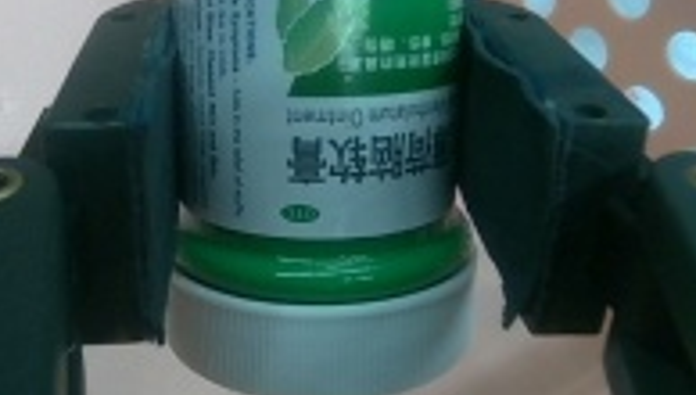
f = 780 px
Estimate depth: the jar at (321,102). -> 8.9 centimeters
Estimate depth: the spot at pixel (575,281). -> 8.6 centimeters
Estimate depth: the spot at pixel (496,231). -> 9.4 centimeters
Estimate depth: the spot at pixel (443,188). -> 10.0 centimeters
